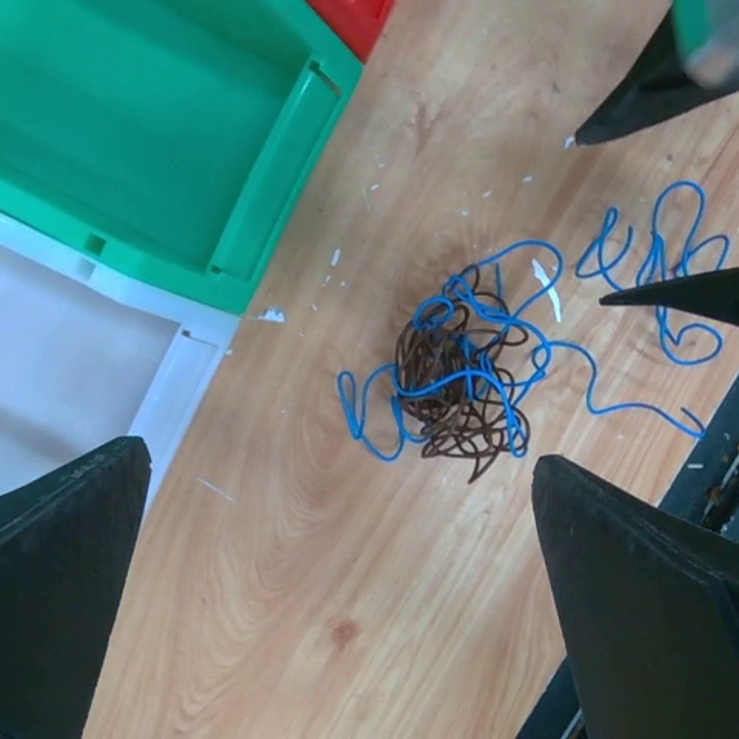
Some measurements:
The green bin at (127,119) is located 0.235 m from the end effector's fingertips.
